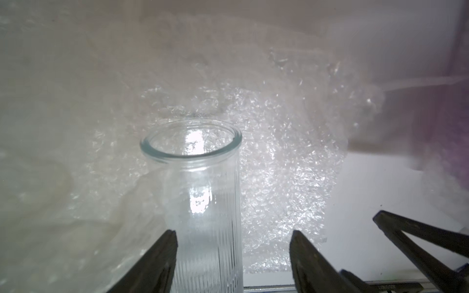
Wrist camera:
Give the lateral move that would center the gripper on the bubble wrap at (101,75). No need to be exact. Approximately 96 mm to the left.
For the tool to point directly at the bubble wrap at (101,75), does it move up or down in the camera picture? In the picture, up.
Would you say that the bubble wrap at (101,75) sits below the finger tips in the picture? No.
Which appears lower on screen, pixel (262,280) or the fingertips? Pixel (262,280) is lower in the photo.
